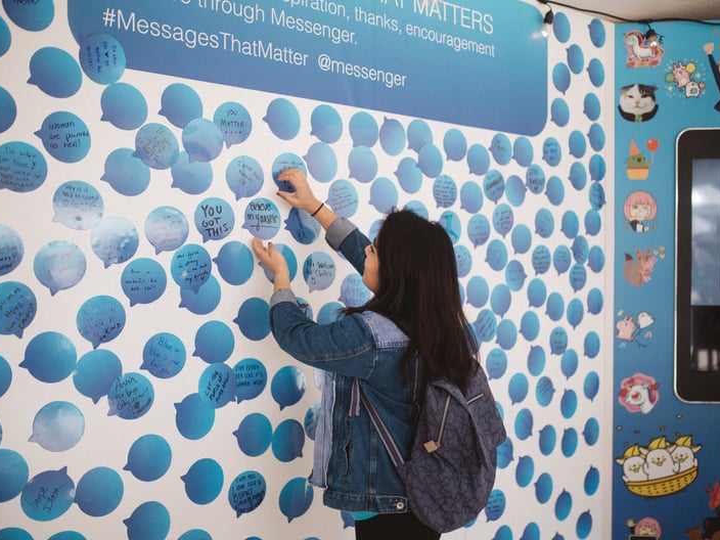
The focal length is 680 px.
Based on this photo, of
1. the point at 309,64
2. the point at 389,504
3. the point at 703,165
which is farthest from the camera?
the point at 703,165

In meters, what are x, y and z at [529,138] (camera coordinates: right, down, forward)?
(0.59, -0.45, 2.36)

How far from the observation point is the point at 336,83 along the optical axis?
6.31ft

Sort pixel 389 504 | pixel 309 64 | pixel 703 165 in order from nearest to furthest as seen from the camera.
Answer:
pixel 389 504, pixel 309 64, pixel 703 165

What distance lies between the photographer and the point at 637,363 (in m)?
2.56

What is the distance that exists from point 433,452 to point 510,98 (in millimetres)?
1297

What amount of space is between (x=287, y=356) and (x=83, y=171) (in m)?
0.69

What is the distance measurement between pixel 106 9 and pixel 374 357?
3.24 feet

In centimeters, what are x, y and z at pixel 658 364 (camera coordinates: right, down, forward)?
(112, 36, 255)

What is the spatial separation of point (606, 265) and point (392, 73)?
1151 millimetres

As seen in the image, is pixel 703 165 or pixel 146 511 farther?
pixel 703 165

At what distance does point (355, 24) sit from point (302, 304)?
81cm

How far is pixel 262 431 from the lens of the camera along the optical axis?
1.81m

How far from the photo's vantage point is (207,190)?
1705mm

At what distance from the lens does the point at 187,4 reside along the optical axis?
65.6 inches

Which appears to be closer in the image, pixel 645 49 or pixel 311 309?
pixel 311 309

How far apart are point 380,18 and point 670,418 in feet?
5.85

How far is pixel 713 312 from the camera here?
2.51m

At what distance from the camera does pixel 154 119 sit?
5.33ft

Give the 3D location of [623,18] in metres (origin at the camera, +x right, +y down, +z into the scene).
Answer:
(0.99, -0.95, 2.56)

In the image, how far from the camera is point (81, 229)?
5.05ft

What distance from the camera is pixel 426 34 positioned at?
6.94 feet

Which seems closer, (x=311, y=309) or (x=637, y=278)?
(x=311, y=309)
